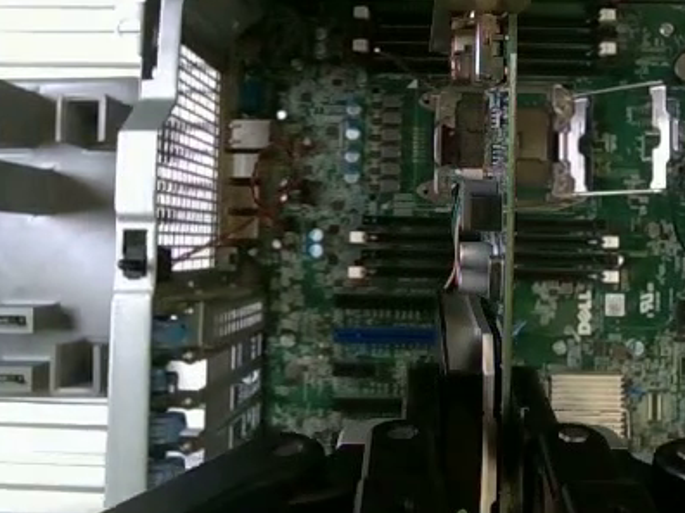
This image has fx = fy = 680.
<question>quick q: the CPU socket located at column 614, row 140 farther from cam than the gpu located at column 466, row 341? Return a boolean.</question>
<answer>true</answer>
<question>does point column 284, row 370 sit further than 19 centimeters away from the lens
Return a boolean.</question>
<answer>true</answer>
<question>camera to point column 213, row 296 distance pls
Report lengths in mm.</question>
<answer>343</answer>
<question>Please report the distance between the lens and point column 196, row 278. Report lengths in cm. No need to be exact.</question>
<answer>36</answer>
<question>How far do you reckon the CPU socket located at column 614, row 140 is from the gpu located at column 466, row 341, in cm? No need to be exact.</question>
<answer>29</answer>
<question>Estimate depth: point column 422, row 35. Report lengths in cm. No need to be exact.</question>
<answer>41</answer>
